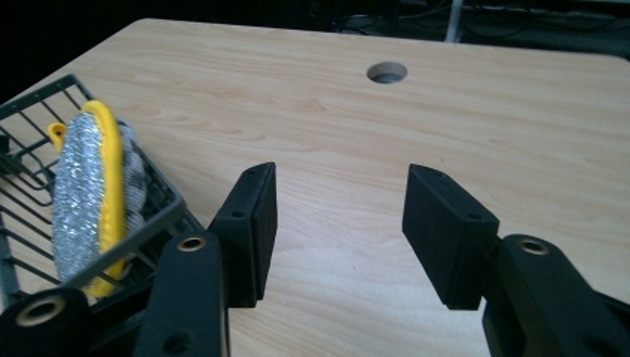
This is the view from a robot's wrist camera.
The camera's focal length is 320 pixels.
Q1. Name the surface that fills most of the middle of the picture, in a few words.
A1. a light wood-grain tabletop

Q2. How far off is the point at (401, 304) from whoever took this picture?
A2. Around 9 inches.

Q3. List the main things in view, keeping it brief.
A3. black gripper fingers, wooden table with a round hole, dark wire basket, silver scrubber with yellow trim, cables in the background

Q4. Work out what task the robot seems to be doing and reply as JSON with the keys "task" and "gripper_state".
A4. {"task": "possibly picking up the silver and yellow scrubber or putting it in the basket", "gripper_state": "open and empty"}

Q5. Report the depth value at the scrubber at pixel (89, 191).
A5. Around 7 inches.

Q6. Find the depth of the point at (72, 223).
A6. Around 7 inches.

